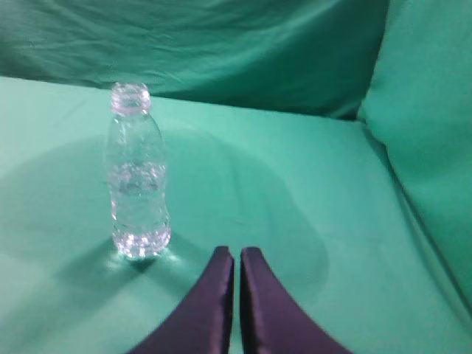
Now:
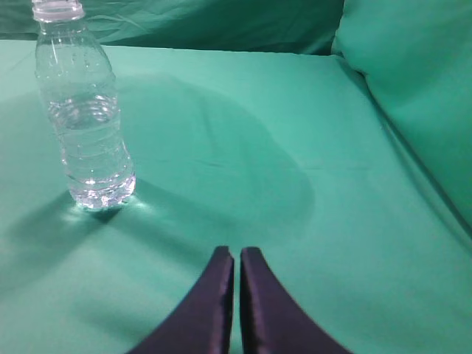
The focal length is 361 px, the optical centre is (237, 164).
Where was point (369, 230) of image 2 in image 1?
[377, 305]
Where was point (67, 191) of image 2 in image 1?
[111, 239]
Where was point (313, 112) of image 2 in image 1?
[334, 179]
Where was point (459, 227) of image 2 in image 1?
[462, 310]
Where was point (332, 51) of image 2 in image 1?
[357, 118]
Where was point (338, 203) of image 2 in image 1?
[350, 275]
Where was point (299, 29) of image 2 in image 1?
[327, 95]
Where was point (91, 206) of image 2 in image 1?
[130, 255]
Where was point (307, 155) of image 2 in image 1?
[326, 223]
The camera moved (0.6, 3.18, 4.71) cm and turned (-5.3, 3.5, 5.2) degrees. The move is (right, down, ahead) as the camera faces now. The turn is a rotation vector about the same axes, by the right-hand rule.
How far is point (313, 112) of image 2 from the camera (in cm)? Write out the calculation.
Same point in image 1: (334, 179)
Lens distortion: small
Corrected for the turn = (334, 179) rotated by (5.3, -3.5, -5.2) degrees = (310, 138)
Disparity in y = 138 - 112 = 26 px
Pixels from centre = 138 - 164 = -26 px
Depth = (focal length * move down - pixels from centre * move ahead) / disparity = (361 * 3.18 - (-26) * 4.71) / 26 = (1147.98 - (-122.46)) / 26 = 1270.44 / 26 = 48.9 cm
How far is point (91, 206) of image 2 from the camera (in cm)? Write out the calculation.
Same point in image 1: (130, 255)
Lens distortion: small
Corrected for the turn = (130, 255) rotated by (5.3, -3.5, -5.2) degrees = (115, 232)
Disparity in y = 232 - 206 = 26 px
Pixels from centre = 232 - 164 = 68 px
Depth = (focal length * move down - pixels from centre * move ahead) / disparity = (361 * 3.18 - 68 * 4.71) / 26 = (1147.98 - 320.28) / 26 = 827.7 / 26 = 31.8 cm
